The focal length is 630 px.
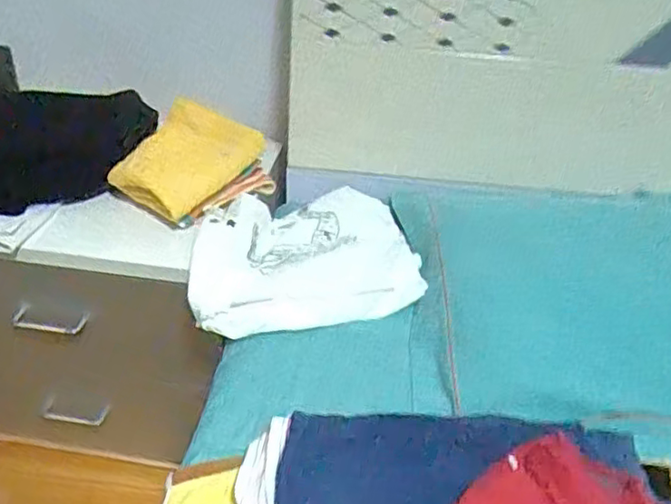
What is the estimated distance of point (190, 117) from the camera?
3.244ft

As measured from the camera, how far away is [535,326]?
0.797 m

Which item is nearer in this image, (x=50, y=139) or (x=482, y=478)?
(x=482, y=478)

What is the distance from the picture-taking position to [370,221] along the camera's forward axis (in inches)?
38.26

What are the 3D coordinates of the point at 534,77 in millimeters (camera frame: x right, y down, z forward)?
(338, -297, 1069)

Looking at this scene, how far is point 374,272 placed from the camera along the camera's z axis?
85.7 cm

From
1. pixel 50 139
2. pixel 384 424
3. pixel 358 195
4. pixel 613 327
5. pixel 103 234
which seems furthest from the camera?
pixel 50 139

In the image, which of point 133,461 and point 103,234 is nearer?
point 103,234

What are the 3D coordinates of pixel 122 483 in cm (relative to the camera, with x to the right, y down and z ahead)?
(-37.8, 41.2, 111.7)

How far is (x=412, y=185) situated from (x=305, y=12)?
1.033 ft

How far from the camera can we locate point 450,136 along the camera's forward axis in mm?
1308

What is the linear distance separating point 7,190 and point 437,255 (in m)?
0.958

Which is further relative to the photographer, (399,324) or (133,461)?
(133,461)

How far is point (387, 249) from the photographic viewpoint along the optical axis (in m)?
0.912

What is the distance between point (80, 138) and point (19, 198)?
0.736 ft

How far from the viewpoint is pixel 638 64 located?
39.48 inches

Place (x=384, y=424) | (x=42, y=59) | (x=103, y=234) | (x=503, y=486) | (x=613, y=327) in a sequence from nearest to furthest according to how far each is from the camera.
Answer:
(x=503, y=486), (x=384, y=424), (x=613, y=327), (x=103, y=234), (x=42, y=59)

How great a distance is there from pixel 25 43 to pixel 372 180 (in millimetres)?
685

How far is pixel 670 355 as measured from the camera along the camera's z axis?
0.723 meters

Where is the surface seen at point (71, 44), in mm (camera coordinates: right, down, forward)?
(-458, -359, 1089)

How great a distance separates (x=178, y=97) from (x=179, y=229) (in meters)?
0.230

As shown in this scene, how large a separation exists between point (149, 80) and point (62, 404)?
21.92 inches

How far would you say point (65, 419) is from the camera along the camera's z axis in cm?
104.9
